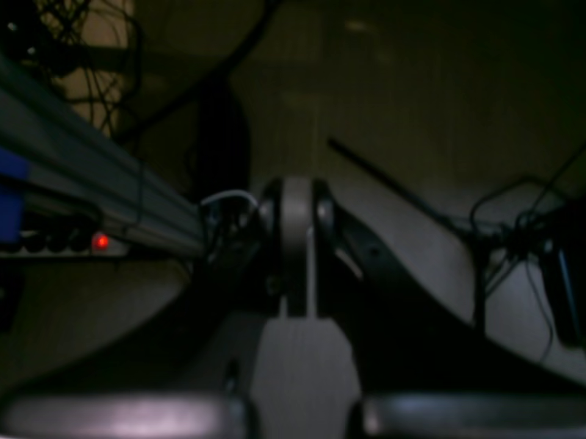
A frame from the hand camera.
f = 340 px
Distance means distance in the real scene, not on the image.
As the crow flies, pixel (296, 21) to pixel (124, 113) is 29.2 cm.
The segment joining pixel (473, 206) and pixel (550, 24) has a length of 34.4 cm.
distance from pixel (436, 99) to pixel (5, 340) is roughly 70.3 cm
The camera is separated from pixel (550, 24) by 52.8 cm.
From the viewpoint of this photo, pixel (124, 113) is 48.8 cm away.
